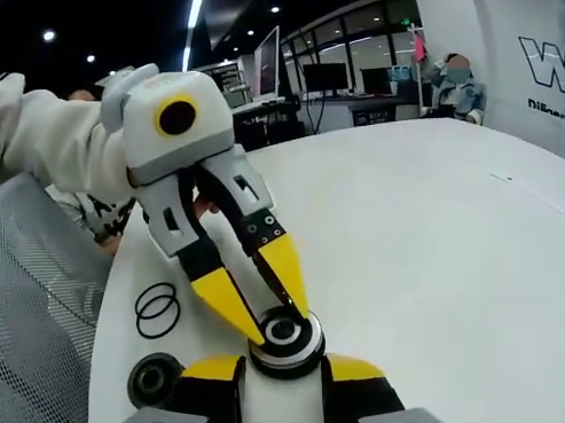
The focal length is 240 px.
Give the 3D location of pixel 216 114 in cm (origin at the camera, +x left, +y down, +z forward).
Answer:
(4.2, -6.4, 14.5)

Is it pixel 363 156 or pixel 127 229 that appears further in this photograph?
pixel 363 156

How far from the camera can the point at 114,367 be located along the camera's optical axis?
121mm

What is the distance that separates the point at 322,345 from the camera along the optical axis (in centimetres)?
11.5

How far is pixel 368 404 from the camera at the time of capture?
0.178 feet

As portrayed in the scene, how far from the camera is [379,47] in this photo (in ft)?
9.422

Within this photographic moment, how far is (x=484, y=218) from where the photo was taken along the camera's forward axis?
0.202 meters

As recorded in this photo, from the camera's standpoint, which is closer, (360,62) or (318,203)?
(318,203)

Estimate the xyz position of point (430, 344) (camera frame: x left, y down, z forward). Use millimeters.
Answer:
(-89, 75, 108)

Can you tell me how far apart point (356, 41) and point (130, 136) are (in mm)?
4325

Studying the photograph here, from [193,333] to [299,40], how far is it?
17.281 ft

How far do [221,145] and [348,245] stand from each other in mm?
133

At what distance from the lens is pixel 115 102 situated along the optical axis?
118 mm

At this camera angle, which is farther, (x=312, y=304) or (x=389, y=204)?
(x=389, y=204)

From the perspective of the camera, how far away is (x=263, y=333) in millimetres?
118

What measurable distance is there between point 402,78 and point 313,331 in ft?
8.955

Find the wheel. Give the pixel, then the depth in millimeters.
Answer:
[287, 341], 113 millimeters

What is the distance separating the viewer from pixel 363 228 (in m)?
0.224
